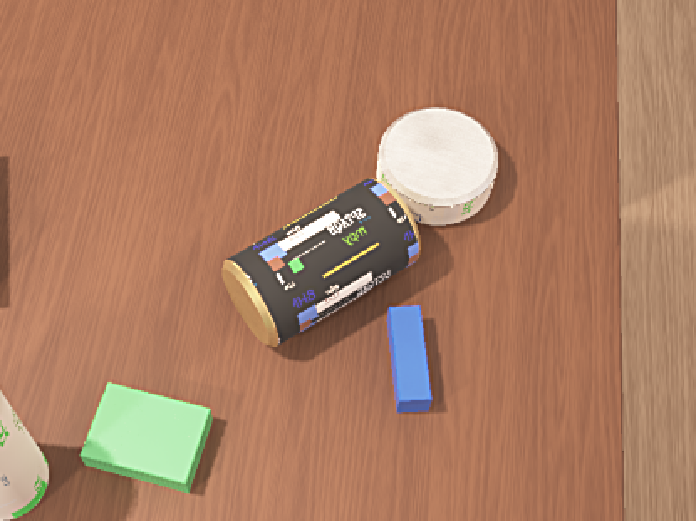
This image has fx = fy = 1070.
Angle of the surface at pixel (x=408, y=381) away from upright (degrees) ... 90
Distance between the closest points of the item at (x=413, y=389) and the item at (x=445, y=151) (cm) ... 7
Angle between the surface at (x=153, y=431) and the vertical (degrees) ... 90
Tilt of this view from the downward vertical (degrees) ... 29
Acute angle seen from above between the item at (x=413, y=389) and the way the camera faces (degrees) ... 8
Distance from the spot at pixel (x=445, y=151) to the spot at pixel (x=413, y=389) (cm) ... 18
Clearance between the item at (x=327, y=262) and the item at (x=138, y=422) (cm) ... 6
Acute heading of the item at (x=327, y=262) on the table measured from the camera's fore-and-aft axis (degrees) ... 51
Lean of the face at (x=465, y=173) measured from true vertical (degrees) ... 90
